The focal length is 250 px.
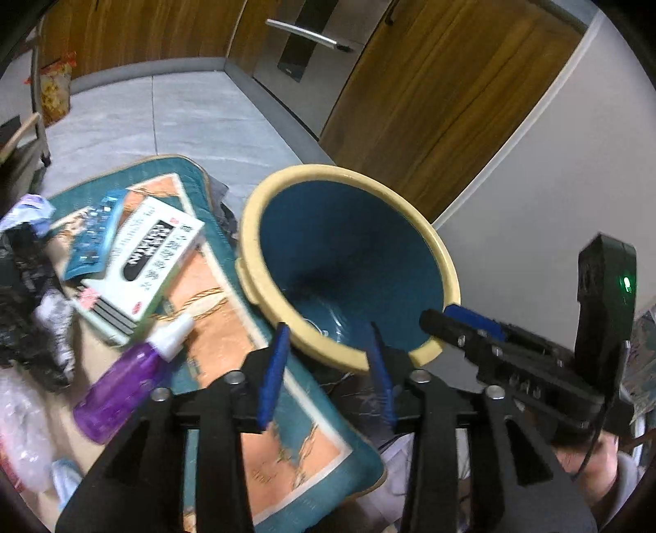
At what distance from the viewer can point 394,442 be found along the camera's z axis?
0.394 meters

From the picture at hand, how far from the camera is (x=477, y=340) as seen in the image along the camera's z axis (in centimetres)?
12.6

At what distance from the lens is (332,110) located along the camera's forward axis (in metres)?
0.584

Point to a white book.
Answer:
[151,253]

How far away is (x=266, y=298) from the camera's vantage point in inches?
6.97

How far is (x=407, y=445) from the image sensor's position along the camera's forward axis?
1.306 feet

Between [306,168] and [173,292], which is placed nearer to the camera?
[173,292]

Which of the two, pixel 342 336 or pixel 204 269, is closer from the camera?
pixel 204 269

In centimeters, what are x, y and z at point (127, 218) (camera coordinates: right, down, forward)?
(-17.8, -4.5, 17.2)

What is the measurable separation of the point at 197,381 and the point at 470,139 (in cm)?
51.0

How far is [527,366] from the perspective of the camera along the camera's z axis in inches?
3.37

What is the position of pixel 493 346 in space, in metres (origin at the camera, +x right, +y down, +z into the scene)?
(0.091, 0.042, 0.108)

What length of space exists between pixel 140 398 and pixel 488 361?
0.684 feet

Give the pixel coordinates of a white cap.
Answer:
[171,336]

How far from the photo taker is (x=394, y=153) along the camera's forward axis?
488mm

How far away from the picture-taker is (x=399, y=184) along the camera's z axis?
506 millimetres

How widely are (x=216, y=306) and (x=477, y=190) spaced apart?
340mm

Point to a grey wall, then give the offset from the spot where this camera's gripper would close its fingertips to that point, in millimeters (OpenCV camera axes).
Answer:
(533, 196), offset (262, -125, 93)

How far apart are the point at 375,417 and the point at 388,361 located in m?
0.413

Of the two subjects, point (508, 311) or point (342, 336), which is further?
point (342, 336)

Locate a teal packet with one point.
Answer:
[94,238]
